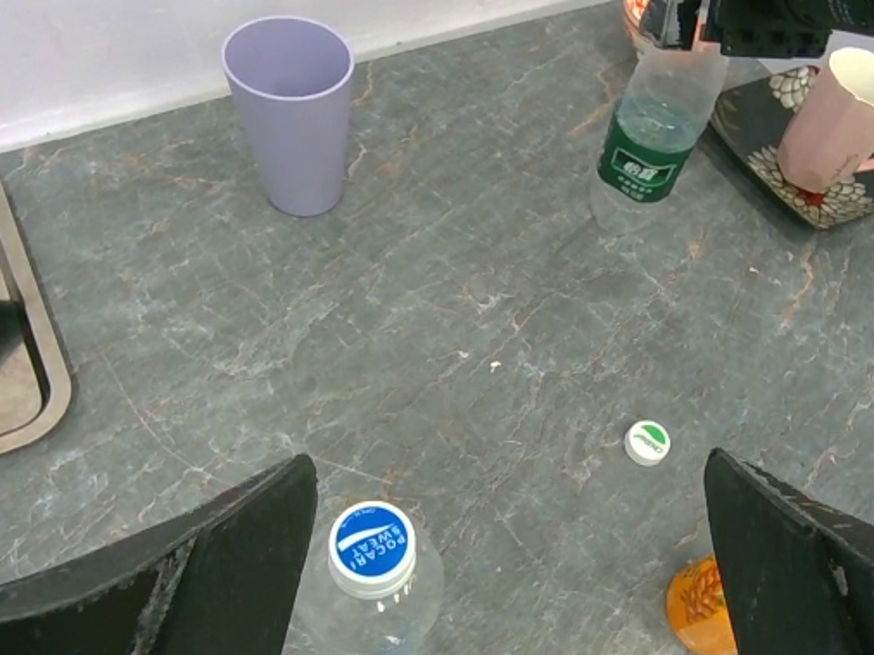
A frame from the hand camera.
<question>Roughly how long would you say the lilac cup at (x=287, y=64) is? Roughly is fine. Tell me briefly.</question>
<answer>It's 14 centimeters long.</answer>
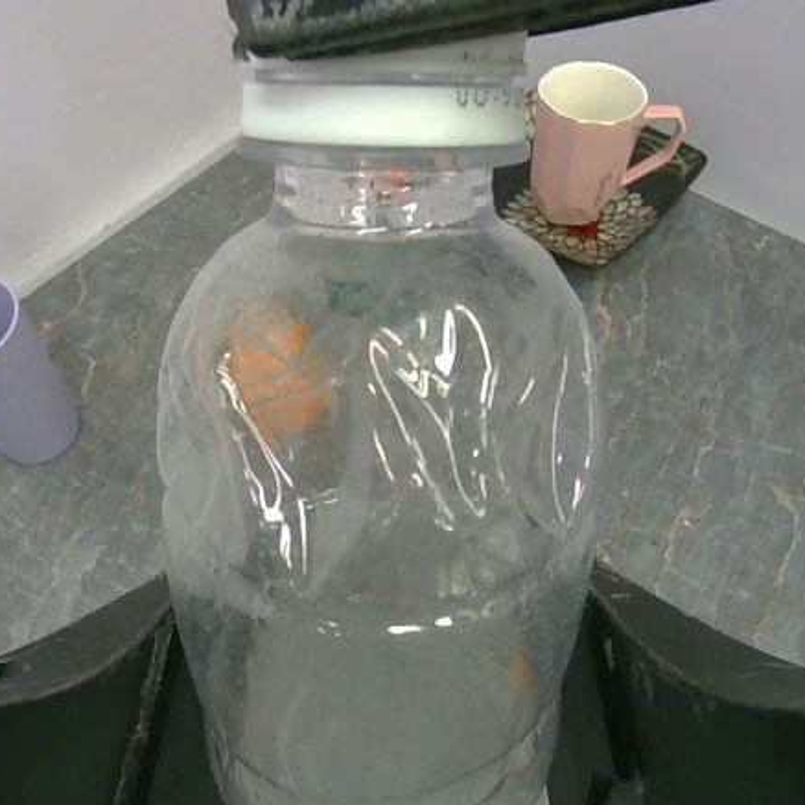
<question>Roughly how long would you say the white cap at (x=437, y=96) is? Roughly is fine. Tell me briefly.</question>
<answer>It's 3 centimeters long.</answer>
